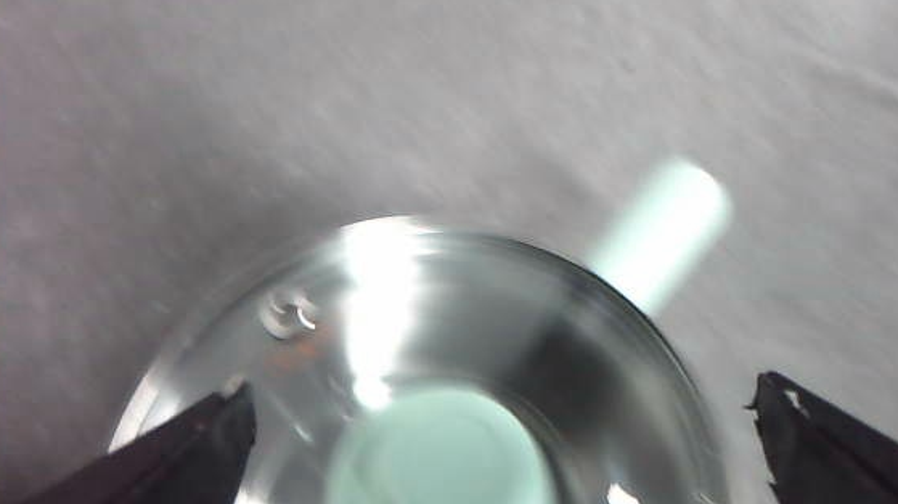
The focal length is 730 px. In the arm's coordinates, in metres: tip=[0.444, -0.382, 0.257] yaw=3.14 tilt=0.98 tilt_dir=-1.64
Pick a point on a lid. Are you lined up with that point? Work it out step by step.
Lid: pixel (449, 434)
Where the gripper would land if it went straight down: (493, 476)
Error right in the picture ~ -0.010 m
Error up in the picture ~ 0.008 m
Picture right, in the arm's axes = (cos(yaw), sin(yaw)) = (cos(3.14), sin(3.14)) = (-1.000, 0.002)
Picture up, in the arm's axes = (-sin(yaw), cos(yaw)) = (-0.002, -1.000)
Move = error right * picture right + error up * picture up = -0.010 * (-1.000, 0.002) + 0.008 * (-0.002, -1.000) = (0.010, -0.008) m
Target = tip + move = (0.444, -0.382) + (0.010, -0.008) = (0.454, -0.390) m
Distance to move = sqrt(0.010**2 + (-0.008)**2) = 0.013 m
Lined up (within 0.02 m)? 0.013 < 0.02, so yes
